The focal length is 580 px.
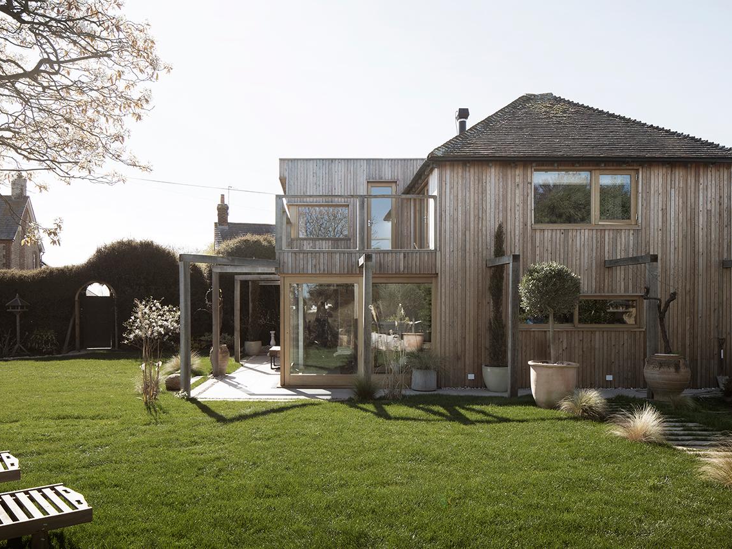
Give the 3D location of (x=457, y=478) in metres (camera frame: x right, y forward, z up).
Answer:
(0.83, 5.22, -1.85)

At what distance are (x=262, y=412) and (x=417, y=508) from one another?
4.13 metres

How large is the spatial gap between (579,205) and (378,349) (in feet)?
15.6

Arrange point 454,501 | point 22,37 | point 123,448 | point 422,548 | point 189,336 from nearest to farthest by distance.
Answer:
point 422,548
point 454,501
point 123,448
point 22,37
point 189,336

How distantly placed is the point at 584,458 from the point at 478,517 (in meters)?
2.01

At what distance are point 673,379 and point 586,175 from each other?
4.13 metres

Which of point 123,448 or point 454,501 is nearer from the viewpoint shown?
point 454,501

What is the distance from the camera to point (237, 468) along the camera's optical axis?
5532 millimetres

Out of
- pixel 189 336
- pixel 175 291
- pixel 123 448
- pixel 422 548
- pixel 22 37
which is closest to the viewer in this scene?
pixel 422 548

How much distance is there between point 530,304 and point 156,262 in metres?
12.8

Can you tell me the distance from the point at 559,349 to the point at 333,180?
7.01 metres

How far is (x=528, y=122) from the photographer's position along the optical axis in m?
12.2

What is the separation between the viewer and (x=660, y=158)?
1061cm

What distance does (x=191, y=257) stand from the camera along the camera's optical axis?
9.91m

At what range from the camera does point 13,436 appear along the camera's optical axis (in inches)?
265

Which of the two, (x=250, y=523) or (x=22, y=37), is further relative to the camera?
(x=22, y=37)

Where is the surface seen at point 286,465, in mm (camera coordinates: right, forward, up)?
(-768, 5600, -1855)

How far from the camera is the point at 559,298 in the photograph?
8946 mm

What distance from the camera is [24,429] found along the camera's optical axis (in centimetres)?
705

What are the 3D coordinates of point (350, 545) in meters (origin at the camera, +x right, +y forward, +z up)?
(-0.10, 3.91, -1.84)

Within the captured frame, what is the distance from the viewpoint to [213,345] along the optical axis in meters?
12.7

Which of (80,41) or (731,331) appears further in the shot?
(731,331)

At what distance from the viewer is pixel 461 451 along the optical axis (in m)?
6.10
